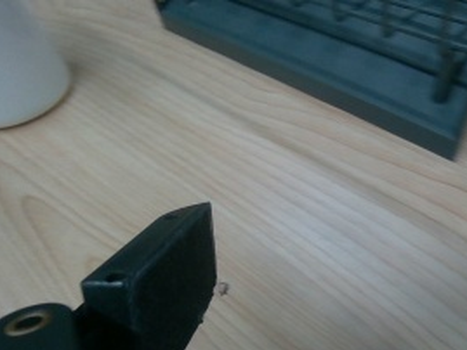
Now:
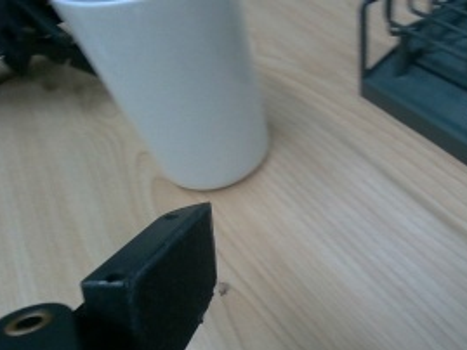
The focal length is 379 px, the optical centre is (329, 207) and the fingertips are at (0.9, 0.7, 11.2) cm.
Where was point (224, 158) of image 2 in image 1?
[21, 93]
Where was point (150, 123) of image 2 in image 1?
out of view
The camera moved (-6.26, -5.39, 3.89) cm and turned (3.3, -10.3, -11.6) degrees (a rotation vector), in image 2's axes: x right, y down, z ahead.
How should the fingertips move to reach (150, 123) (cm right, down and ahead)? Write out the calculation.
In image 1: out of view, so can't triangulate
Depth: about 17.2 cm
Right of the camera = (x - centre x) * depth / focal length = (150 - 329) * 17.2 / 379 = -8.1 cm
Down from the camera = (y - centre y) * depth / focal length = (123 - 207) * 17.2 / 379 = -3.8 cm
From the fingertips = (right, down, depth) - fingertips = (-8.1, -3.8, 17.2) - (0.9, 0.7, 11.2) = (-9.0, -4.5, 6.0) cm
Between the fingers? no
